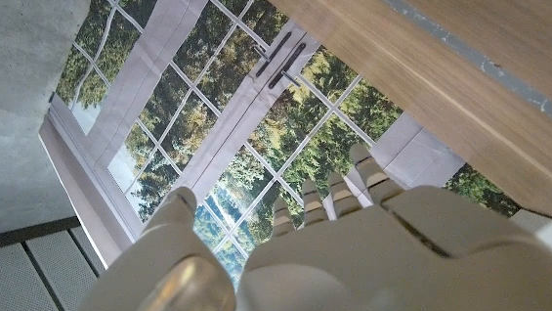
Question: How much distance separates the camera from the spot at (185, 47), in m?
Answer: Roughly 0.629 m from the viewpoint.

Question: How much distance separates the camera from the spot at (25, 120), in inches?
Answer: The spot at (25, 120) sits about 34.2 in away.

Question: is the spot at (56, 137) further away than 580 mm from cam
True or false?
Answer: True

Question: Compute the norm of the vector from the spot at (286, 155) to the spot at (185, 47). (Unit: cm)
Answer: It comes to 41.2 cm.

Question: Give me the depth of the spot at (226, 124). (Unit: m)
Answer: Maybe 0.574 m.

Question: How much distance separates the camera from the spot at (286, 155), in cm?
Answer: That's 52.2 cm.

